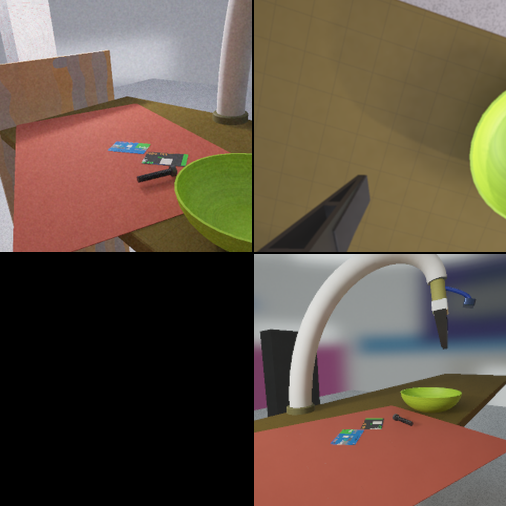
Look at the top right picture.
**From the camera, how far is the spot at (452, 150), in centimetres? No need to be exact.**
35 cm

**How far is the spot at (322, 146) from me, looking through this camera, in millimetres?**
387 mm

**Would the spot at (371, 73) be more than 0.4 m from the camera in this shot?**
no

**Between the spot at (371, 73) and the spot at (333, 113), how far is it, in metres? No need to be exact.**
0.08 m

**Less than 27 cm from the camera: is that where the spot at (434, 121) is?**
no

